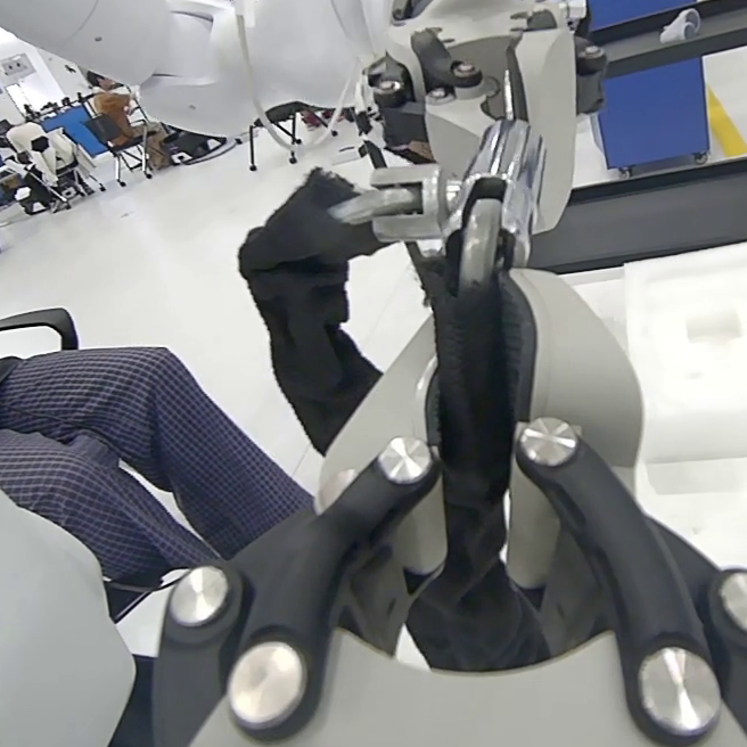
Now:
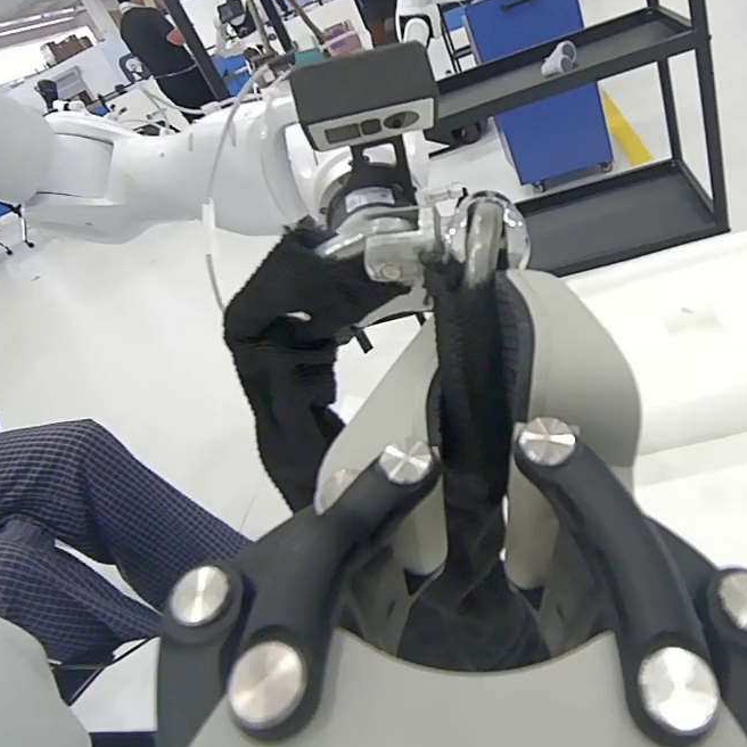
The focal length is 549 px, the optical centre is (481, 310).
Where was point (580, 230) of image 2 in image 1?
[671, 216]
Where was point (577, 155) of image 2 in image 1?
[670, 144]
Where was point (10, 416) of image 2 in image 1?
[91, 336]
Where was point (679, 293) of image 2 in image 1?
out of view
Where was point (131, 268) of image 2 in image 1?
[214, 214]
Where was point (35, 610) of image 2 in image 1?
[94, 525]
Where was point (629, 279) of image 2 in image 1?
out of view
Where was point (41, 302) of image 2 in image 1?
[128, 237]
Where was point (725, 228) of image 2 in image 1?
out of view
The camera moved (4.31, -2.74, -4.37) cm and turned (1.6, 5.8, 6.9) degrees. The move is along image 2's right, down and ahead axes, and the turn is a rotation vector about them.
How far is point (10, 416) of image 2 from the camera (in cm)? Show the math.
In image 1: (91, 336)
Lens distortion: small
Without the rotation = (91, 336) rotated by (-1.6, -5.8, -6.9) degrees = (7, 408)
Disparity in y = 408 - 416 = -8 px, too small to triangulate
Depth by eye: about 220.8 cm
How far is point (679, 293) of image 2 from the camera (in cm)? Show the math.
In image 1: out of view, so can't triangulate
Depth by eye: about 49.6 cm
